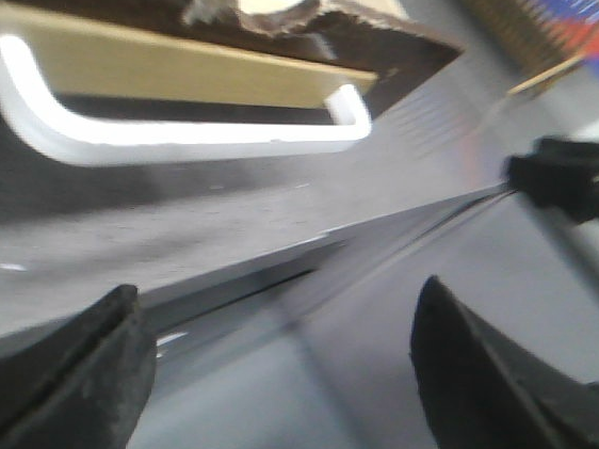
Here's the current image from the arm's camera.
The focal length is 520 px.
Q1. What's the range from the camera to the surface at 116,86, in m? Leave out the unit.
A1. 0.16

Q2. Does the surface at 42,204 lie beyond 0.5 m of the camera?
A2. no

Q3. what depth is the surface at 300,406 at
I need it in m. Leave out the unit.
A3. 1.34

